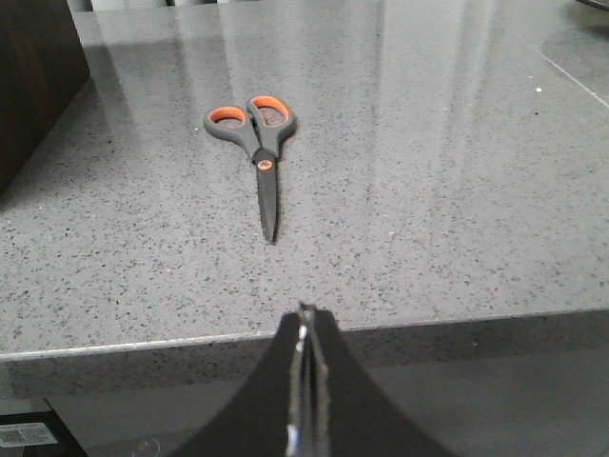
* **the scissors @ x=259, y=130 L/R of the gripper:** left
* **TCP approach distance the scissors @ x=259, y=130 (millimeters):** 306
